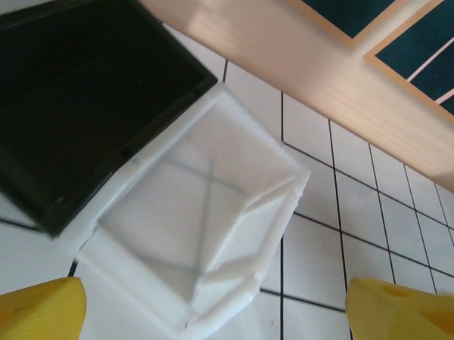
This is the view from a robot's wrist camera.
- If the camera were level and pointing due north, would the black bin near (122, 155) be toward the west or east?
[A] east [B] west
- [B] west
- With col = int(2 * x / width), which index would the black bin near (122, 155) get, column 0 or column 1?
[A] column 1 [B] column 0
- [B] column 0
